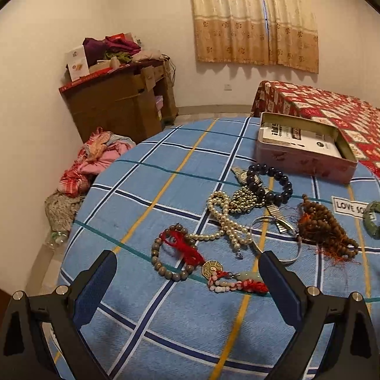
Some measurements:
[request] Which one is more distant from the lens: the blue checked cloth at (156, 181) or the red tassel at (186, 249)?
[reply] blue checked cloth
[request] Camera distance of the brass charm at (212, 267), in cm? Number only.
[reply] 17.8
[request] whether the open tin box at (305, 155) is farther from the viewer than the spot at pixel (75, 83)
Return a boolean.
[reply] false
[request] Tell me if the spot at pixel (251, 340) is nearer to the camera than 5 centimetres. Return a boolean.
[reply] false
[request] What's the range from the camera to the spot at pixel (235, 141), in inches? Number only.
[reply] 14.4
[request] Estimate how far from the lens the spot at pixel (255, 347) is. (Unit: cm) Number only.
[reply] 10.3
